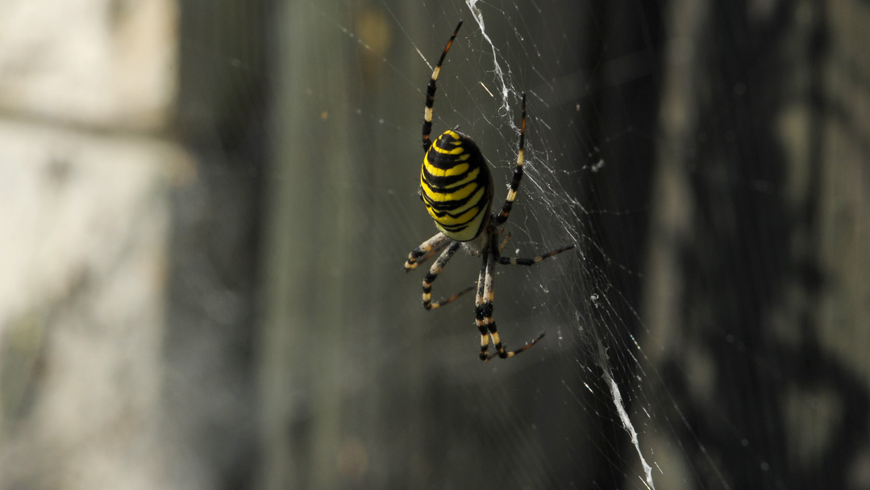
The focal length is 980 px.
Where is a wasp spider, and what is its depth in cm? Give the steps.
Position in the image: (465, 213)
Endpoints: (455, 25), (487, 358)
Size in pixels = sqrt((487 - 455)^2 + (358 - 25)^2) = 335 px
True size: about 3.9 cm
Distance from the camera = focal length * true size / size in pixels = 980 * 3.9 / 335 = 11.4 cm
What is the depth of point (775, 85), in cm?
10.4
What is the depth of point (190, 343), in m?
0.161
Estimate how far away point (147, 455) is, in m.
0.169
